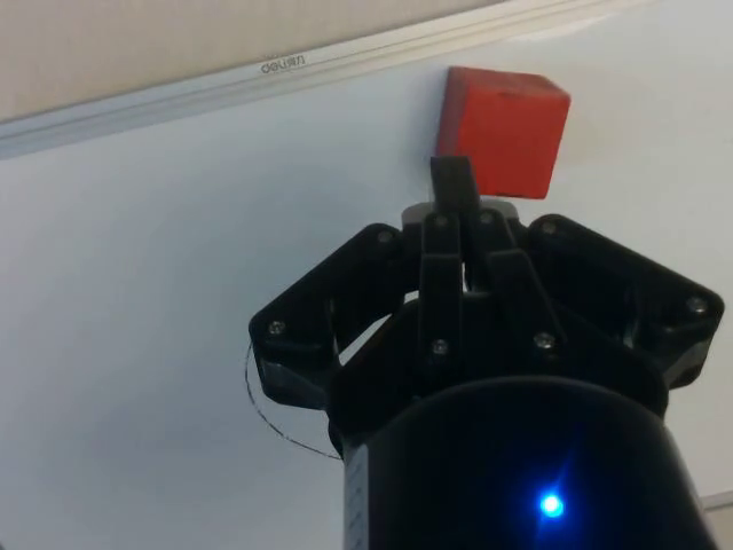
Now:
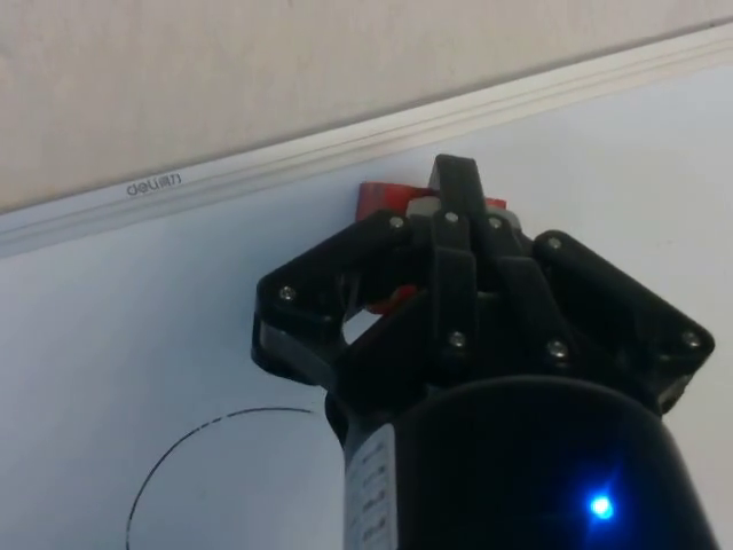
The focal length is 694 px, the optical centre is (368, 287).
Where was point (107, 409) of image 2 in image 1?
[236, 255]
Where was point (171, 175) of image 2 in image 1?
[297, 57]
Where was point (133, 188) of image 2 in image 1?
[266, 67]
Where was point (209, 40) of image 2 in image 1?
out of view
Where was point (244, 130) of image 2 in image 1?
[358, 18]
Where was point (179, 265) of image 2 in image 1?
[298, 135]
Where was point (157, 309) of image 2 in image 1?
[279, 173]
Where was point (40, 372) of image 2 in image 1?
[187, 220]
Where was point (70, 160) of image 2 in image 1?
[218, 41]
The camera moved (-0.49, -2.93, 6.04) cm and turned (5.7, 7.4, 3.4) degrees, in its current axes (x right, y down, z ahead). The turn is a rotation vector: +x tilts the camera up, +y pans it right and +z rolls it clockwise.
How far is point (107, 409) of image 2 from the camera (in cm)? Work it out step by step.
In image 1: (236, 255)
Lens distortion: small
Without the rotation = (236, 255) rotated by (-5.7, -7.4, -3.4) degrees = (140, 335)
Disparity in y = 335 - 409 = -74 px
Pixels from centre = 335 - 287 = 48 px
Depth = (focal length * move down - pixels from centre * move ahead) / disparity = (694 * (-2.93) - 48 * 6.04) / (-74) = (-2033.42 - 289.92) / (-74) = -2323.34 / (-74) = 31.4 cm
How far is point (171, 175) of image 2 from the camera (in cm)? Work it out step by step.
In image 1: (297, 57)
Lens distortion: small
Without the rotation = (297, 57) rotated by (-5.7, -7.4, -3.4) degrees = (196, 134)
Disparity in y = 134 - 175 = -41 px
Pixels from centre = 134 - 287 = -153 px
Depth = (focal length * move down - pixels from centre * move ahead) / disparity = (694 * (-2.93) - (-153) * 6.04) / (-41) = (-2033.42 - (-924.12)) / (-41) = -1109.3 / (-41) = 27.1 cm
